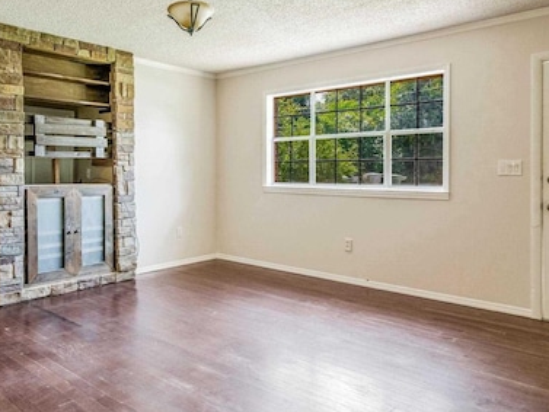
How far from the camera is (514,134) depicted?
13.0 ft

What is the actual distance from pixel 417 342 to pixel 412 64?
2631 millimetres

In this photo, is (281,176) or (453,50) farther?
(281,176)

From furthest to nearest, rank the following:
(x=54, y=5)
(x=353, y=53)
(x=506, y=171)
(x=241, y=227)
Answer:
(x=241, y=227) → (x=353, y=53) → (x=506, y=171) → (x=54, y=5)

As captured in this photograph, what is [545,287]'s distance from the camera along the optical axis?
152 inches

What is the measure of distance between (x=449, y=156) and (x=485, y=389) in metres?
2.27

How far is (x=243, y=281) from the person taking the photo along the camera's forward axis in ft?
16.4

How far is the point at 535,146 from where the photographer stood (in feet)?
12.6

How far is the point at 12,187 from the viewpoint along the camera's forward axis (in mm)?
3958

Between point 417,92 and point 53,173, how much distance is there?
3773 mm

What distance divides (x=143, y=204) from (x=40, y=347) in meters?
2.49

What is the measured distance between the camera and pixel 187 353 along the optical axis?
303 cm

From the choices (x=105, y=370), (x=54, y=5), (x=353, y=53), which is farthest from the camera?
(x=353, y=53)

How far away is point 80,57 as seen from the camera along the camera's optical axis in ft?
14.7

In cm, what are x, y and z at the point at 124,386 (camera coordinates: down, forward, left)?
(102, 254, 85)

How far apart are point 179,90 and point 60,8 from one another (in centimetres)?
230

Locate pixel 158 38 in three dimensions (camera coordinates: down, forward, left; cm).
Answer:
(-166, 435, 116)

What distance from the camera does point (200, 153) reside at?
604cm

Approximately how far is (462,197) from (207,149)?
3294 millimetres

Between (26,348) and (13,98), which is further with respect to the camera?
(13,98)

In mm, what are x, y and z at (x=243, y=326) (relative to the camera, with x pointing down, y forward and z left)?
(942, 3575, 251)

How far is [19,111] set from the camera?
156 inches

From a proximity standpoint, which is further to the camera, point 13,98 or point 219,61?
point 219,61
